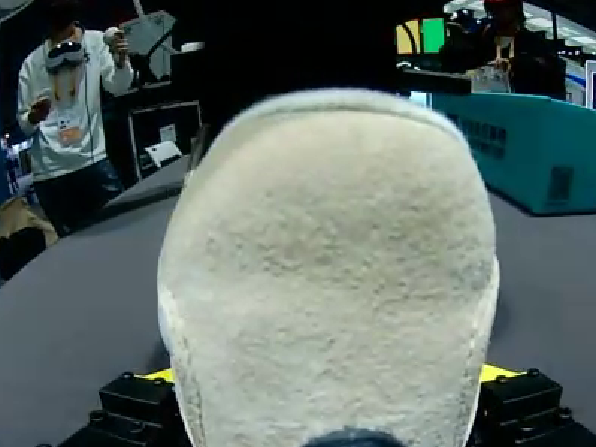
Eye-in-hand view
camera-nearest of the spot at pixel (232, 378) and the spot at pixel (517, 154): the spot at pixel (232, 378)
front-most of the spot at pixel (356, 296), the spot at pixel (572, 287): the spot at pixel (356, 296)
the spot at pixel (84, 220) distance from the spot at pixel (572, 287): 60 centimetres
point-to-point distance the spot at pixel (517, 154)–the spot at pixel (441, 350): 38 centimetres
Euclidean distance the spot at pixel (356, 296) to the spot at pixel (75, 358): 20 centimetres
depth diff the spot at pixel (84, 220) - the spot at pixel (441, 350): 37 centimetres
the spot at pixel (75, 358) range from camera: 15 centimetres
